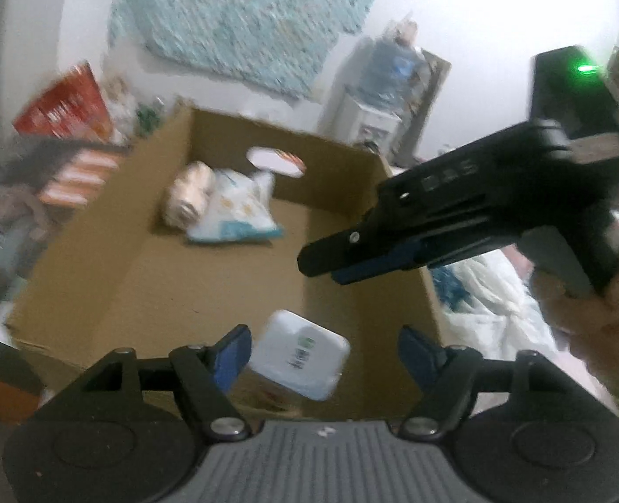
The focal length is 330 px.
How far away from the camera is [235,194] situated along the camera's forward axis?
0.409m

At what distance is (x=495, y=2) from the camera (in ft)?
4.431

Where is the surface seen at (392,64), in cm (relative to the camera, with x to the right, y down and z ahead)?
(41.5, -96.2, 145.2)

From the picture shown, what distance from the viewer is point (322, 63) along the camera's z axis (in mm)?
1606

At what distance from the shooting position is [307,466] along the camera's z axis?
49 mm

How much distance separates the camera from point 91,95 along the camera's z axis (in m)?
1.042

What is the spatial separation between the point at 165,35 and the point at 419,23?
54.27 inches

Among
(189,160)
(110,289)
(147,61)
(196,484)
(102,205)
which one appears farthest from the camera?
(147,61)

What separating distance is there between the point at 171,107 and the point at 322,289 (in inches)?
66.68

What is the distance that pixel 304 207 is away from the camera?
485mm

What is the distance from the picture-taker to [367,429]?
0.060m

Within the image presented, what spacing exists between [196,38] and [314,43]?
63.1cm

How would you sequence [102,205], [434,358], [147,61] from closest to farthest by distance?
[434,358] < [102,205] < [147,61]

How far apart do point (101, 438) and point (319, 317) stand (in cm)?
30.0

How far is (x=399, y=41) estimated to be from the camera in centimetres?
140.0

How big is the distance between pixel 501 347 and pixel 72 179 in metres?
0.689

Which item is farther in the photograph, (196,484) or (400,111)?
(400,111)

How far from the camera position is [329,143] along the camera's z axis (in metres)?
0.438

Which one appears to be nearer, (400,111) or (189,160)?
(189,160)

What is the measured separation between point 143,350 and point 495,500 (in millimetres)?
288

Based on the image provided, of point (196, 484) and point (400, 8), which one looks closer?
point (196, 484)

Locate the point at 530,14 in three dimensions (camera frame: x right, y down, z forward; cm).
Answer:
(145.0, -161.4, 138.0)

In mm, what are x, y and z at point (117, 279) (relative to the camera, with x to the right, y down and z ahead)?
(-188, 26, 282)
